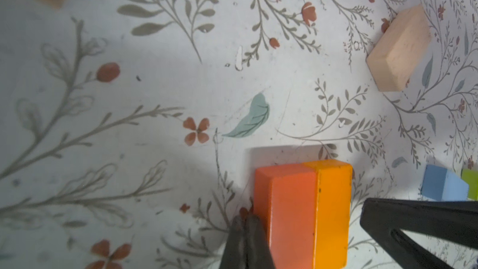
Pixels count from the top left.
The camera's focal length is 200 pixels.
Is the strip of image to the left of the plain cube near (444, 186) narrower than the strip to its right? no
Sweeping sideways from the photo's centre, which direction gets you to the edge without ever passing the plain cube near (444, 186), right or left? left
